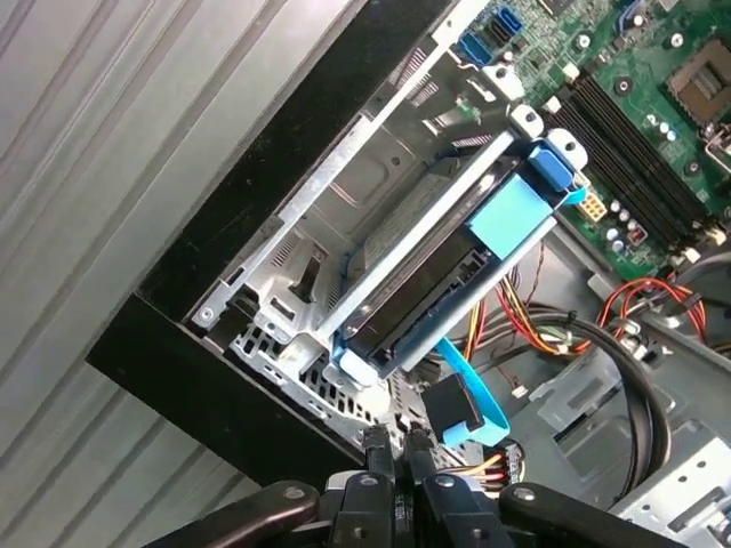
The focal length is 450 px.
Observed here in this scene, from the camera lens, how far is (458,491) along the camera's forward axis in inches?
4.10

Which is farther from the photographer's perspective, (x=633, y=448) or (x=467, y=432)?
(x=633, y=448)

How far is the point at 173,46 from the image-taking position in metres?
0.292

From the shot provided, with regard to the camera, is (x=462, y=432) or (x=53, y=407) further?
(x=53, y=407)

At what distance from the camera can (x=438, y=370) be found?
0.282 m

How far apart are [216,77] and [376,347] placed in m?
0.223

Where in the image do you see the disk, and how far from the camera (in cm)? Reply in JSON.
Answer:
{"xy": [440, 268], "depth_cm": 17.8}

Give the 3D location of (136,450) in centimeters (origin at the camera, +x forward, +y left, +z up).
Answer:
(37.3, 19.1, -14.2)

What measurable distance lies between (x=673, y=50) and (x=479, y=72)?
214mm

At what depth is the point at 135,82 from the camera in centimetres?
29.8

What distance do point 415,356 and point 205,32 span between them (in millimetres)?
250

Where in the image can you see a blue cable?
(487,408)

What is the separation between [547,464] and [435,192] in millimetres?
198

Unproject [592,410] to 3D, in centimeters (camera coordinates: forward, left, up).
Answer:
(35.5, -17.9, -10.3)

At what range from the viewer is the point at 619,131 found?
291 millimetres

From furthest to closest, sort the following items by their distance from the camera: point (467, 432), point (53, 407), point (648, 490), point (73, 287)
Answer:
point (53, 407), point (73, 287), point (648, 490), point (467, 432)

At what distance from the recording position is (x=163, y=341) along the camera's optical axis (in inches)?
6.36

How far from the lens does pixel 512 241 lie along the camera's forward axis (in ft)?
0.563

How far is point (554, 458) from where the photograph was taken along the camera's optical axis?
0.294 m
